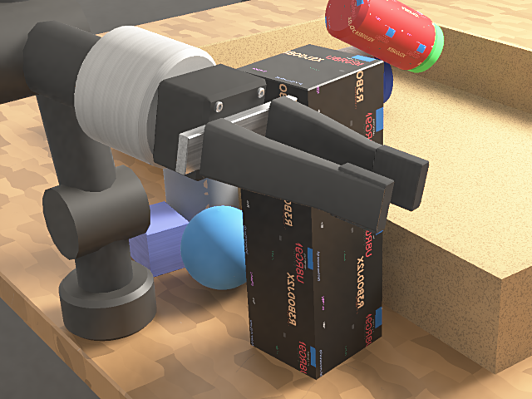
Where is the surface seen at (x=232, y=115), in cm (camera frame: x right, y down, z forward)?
(-1.6, -4.0, 46.2)

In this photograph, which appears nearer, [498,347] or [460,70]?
[498,347]

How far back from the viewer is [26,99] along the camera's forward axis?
122.2 cm

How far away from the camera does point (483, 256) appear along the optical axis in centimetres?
79.3

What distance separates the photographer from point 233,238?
73.3cm

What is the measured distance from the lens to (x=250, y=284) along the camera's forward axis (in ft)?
2.201

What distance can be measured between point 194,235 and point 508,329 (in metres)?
0.247

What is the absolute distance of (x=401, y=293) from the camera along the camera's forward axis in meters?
0.716

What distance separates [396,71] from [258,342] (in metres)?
0.642

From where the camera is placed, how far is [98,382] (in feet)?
2.252

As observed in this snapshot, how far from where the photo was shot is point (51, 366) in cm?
181.7

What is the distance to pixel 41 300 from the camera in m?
0.768

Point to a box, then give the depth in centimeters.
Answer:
(309, 248), 61.1 centimeters

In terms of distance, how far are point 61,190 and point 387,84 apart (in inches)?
20.25

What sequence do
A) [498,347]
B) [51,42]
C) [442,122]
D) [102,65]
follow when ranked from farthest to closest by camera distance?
[442,122] → [498,347] → [51,42] → [102,65]

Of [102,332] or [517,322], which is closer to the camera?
[517,322]

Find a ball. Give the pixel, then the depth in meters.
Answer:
[215, 248], 0.730 meters

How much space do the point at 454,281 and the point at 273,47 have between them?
59.7cm

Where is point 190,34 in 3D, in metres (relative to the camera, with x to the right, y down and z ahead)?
(-0.115, -0.253, 1.464)
